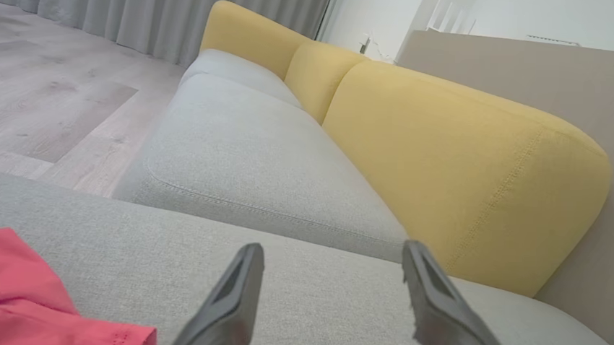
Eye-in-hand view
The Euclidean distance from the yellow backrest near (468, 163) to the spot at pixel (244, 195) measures 45 centimetres.
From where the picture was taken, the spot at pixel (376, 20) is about 229 centimetres away.
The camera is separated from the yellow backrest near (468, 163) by 71 centimetres.
